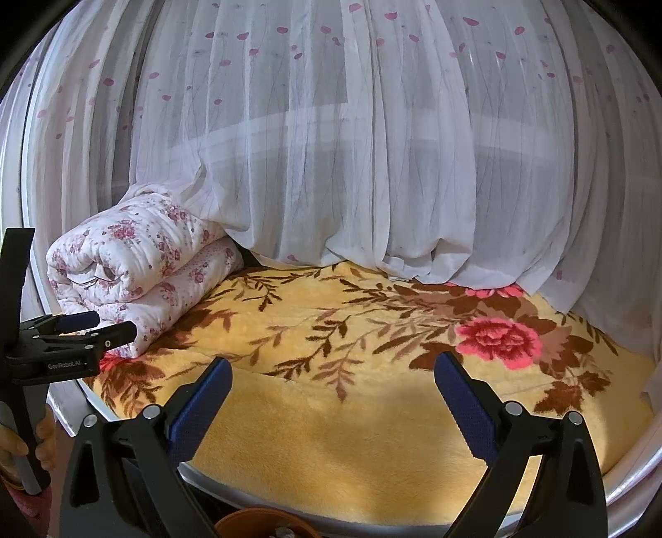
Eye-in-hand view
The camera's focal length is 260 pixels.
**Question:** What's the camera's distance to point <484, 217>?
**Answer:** 22.9 in

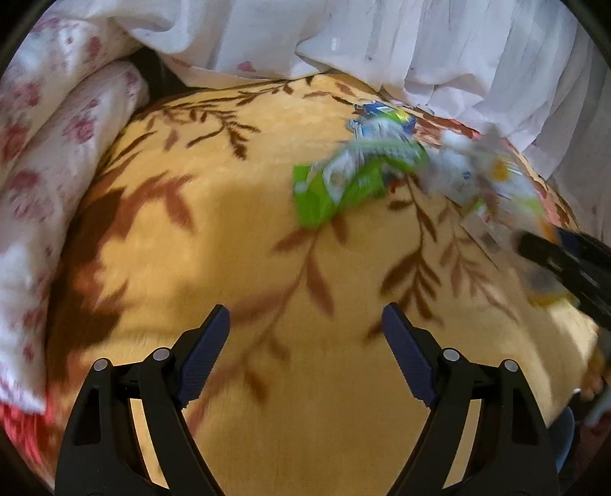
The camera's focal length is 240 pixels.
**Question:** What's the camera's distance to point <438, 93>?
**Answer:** 15.7 in

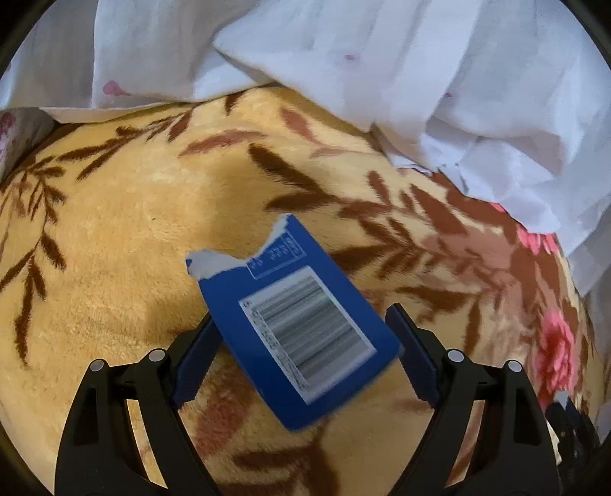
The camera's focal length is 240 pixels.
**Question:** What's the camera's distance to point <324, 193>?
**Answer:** 6.9 in

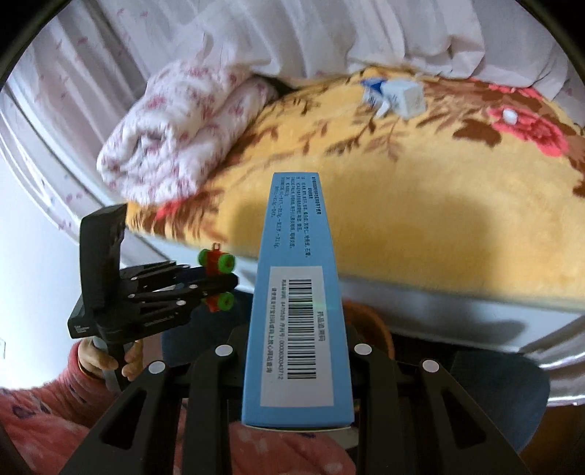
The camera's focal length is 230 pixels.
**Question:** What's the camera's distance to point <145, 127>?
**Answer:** 14.7 in

